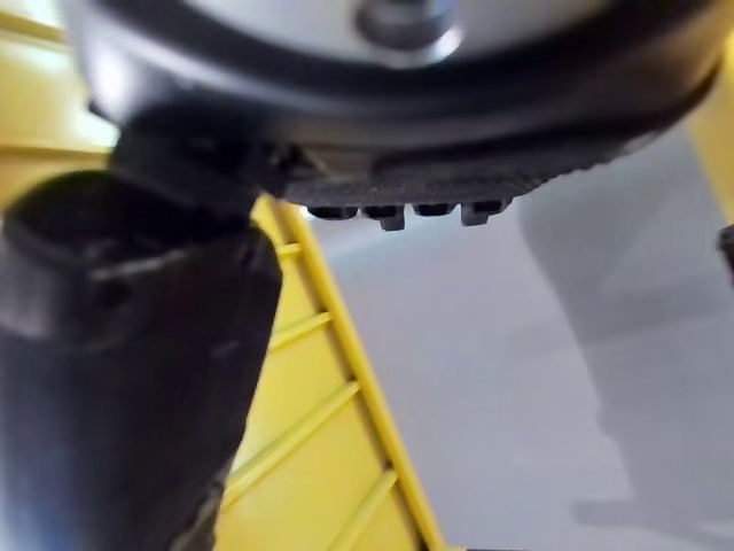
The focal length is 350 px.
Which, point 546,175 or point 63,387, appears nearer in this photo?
point 63,387

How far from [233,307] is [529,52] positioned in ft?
0.184

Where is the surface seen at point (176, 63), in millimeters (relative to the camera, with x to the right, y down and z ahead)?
(-25, -28, 44)

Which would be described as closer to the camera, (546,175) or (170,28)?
(170,28)

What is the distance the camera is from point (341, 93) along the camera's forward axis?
47 mm

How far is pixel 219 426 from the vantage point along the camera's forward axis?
0.061 metres

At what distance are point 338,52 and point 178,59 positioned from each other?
20 millimetres

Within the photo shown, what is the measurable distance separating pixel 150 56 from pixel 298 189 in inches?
1.21

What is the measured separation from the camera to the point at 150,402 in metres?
0.048

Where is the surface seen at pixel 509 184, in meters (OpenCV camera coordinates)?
(0.027, -0.020, 0.069)

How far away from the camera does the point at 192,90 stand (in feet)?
0.150

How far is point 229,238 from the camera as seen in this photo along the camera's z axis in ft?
0.179

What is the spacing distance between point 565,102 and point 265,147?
0.044m

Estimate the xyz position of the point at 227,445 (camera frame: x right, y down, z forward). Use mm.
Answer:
(-27, 30, 64)

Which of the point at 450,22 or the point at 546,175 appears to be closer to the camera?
the point at 450,22

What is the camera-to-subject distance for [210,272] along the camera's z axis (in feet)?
0.169

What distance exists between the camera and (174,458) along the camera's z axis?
0.175ft

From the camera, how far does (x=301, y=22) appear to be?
4.3cm

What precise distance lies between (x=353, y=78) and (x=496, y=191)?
0.133 ft

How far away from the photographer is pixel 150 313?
4.5 cm

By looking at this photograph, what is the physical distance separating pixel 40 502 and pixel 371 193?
71 mm
